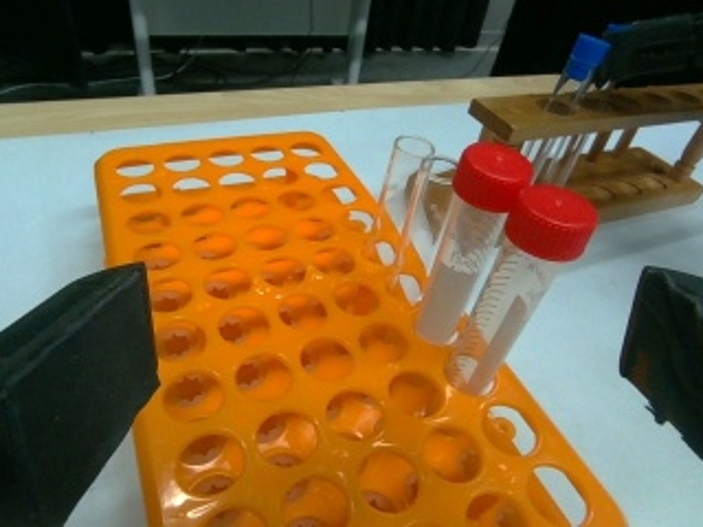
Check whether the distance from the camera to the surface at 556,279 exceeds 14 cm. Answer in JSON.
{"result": true}

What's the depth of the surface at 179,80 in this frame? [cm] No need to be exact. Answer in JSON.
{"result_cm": 183}

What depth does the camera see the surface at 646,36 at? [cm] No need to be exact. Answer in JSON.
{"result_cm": 25}

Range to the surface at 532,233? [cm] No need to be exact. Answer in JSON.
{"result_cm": 12}

